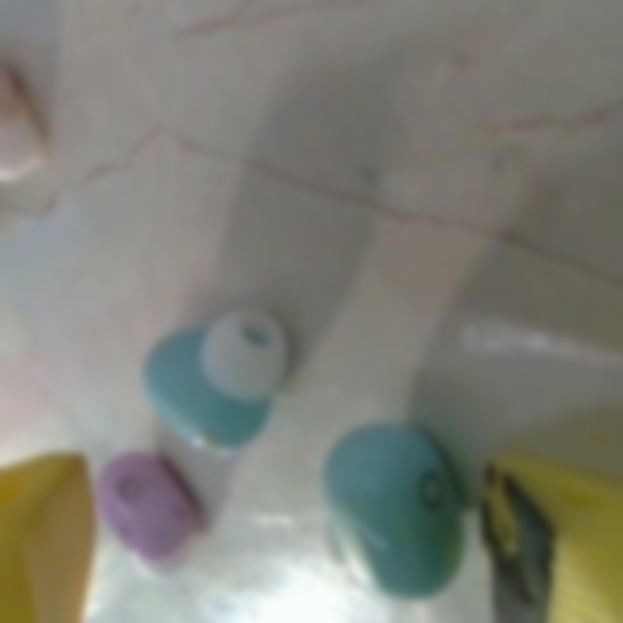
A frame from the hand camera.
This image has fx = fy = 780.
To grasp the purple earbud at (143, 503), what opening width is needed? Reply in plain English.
Around 0.6 inches across.
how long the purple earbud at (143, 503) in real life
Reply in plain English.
That's around 0.9 inches.
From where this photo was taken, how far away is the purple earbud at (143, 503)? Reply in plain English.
Roughly 5.7 inches.
